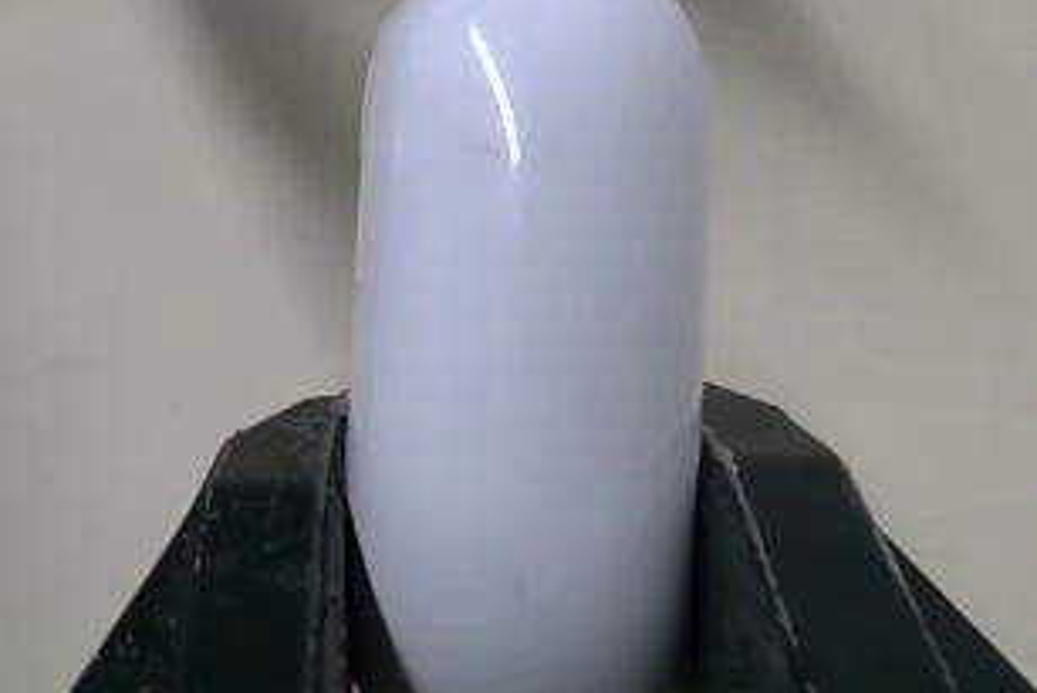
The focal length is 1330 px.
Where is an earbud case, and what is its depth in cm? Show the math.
Pixel: (532, 332)
Edges: (354, 354), (702, 368)
Size in the image = sqrt((702 - 354)^2 + (368 - 354)^2) = 348 px
True size: about 2.0 cm
Depth = focal length * true size / size in the image = 1330 * 2.0 / 348 = 7.6 cm
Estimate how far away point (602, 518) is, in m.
0.072
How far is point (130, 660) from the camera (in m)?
0.067
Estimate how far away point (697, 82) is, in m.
0.079
